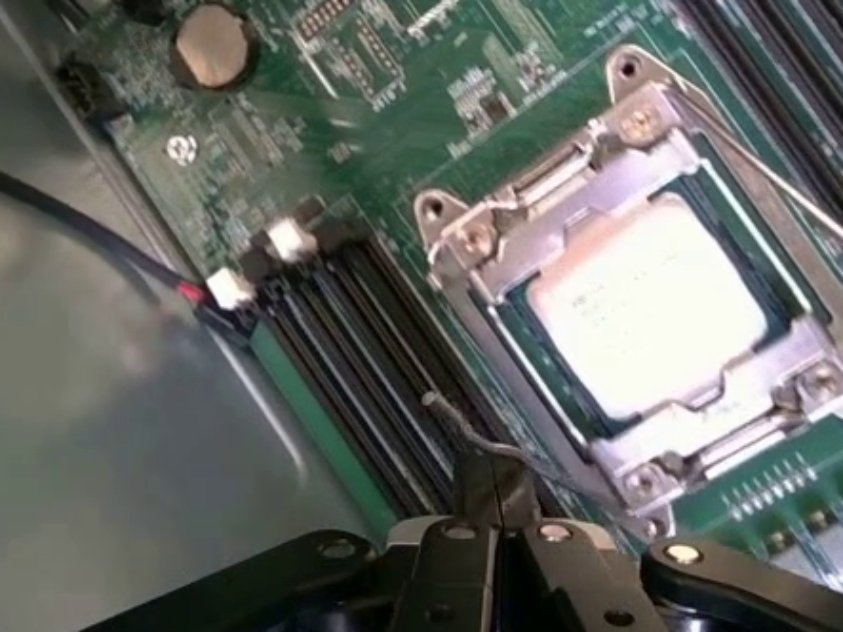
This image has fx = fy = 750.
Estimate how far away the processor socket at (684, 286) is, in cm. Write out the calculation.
True span ≈ 7.6 cm
Edges: (517, 404), (791, 211)
Apparent span = √((791 - 517)² + (404 - 211)²) = 335 px
Depth = focal length × true span / apparent span = 750 × 7.6 / 335 = 17.0 cm
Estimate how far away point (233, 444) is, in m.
0.18
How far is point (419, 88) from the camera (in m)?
0.18
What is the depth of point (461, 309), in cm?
18.1
